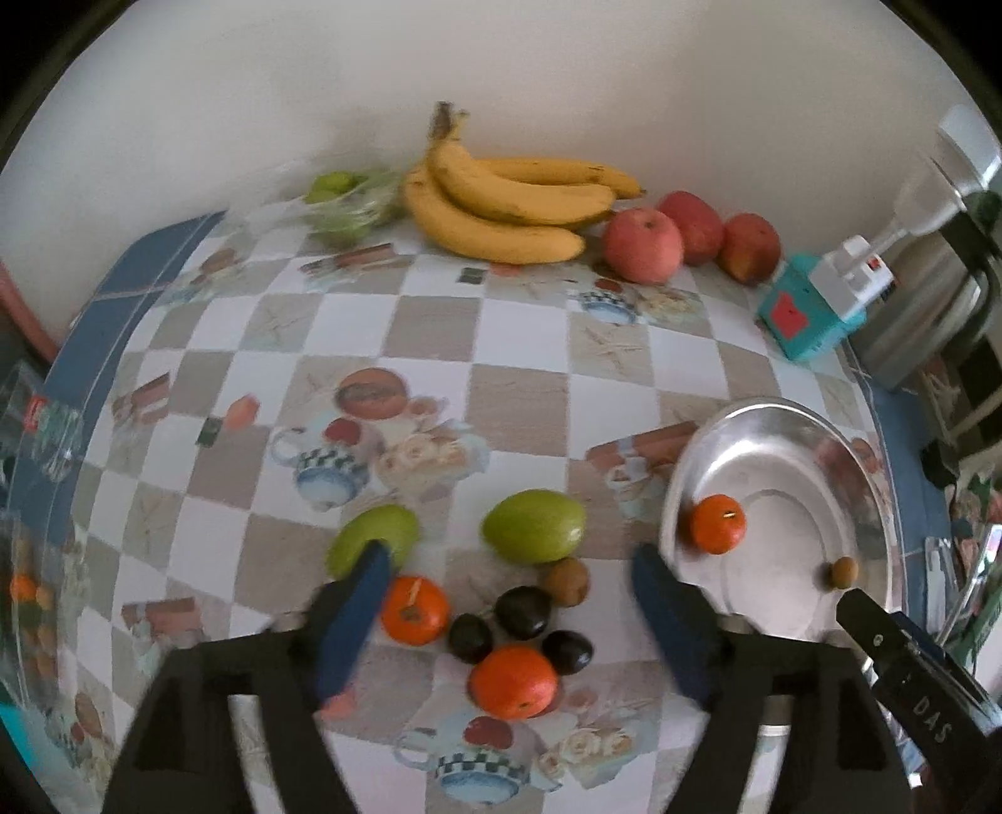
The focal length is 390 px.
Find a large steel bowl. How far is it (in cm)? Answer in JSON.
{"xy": [801, 487], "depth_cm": 23.4}
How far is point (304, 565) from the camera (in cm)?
19.3
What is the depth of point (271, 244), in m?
0.310
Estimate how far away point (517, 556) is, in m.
0.187
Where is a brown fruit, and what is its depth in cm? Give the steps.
Position in the image: (565, 580)
Edges: (551, 597), (586, 566)
Span in pixels = sqrt((586 - 551)^2 + (597 - 566)^2) = 47 px
True span ≈ 2.3 cm
Depth = focal length * true span / span in pixels = 390 * 2.3 / 47 = 19.1 cm
